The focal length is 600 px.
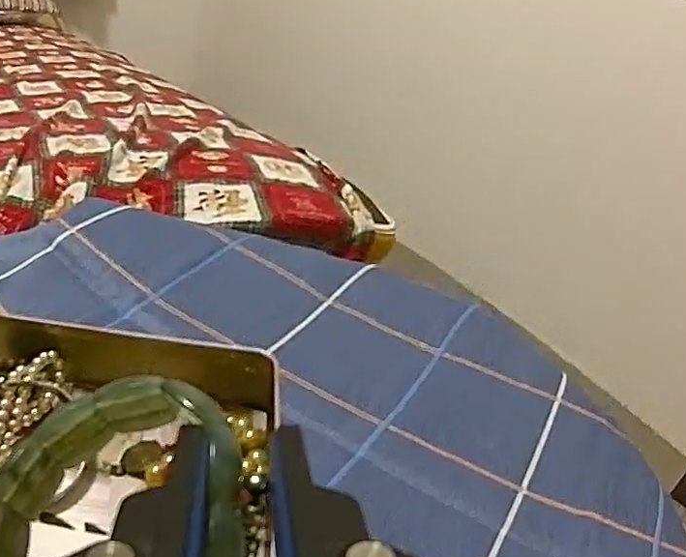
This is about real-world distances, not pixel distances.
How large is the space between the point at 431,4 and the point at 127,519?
1.660 metres

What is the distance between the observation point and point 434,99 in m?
1.584

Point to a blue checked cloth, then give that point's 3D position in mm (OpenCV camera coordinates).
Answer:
[442, 409], at (65, 83, 371)

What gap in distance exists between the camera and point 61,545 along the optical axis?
8.79 inches

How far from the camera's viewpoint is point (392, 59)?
5.452ft

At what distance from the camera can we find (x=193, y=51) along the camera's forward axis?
246.2 cm

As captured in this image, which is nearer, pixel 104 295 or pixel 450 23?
pixel 104 295

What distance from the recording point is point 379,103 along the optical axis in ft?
5.702

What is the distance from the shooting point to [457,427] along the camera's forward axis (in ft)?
1.176

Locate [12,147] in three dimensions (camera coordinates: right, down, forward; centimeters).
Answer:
(-36.7, -15.3, 58.2)

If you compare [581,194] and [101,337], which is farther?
[581,194]

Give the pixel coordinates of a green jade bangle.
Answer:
(95, 414)

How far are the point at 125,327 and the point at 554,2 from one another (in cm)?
129.0

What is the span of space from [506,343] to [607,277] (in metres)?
0.994

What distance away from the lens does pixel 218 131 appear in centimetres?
76.0

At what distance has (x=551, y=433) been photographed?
363 mm

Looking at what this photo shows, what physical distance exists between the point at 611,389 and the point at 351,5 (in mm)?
1334

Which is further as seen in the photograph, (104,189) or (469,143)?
(469,143)

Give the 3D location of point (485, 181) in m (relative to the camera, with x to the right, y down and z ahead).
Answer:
(0.380, -0.253, 1.522)
